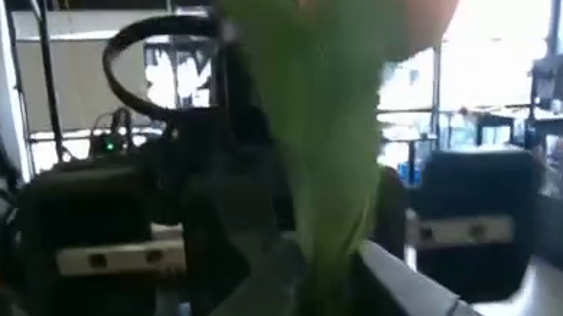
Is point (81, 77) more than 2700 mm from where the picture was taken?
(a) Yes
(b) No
(a)
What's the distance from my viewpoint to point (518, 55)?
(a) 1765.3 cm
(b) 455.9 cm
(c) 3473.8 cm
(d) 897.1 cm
(b)
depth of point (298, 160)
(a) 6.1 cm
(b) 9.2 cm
(b)
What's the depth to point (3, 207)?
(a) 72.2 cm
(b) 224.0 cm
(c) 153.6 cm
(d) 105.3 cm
(c)
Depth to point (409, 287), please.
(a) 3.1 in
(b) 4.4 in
(a)
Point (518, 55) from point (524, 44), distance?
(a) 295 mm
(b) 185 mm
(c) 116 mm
(c)
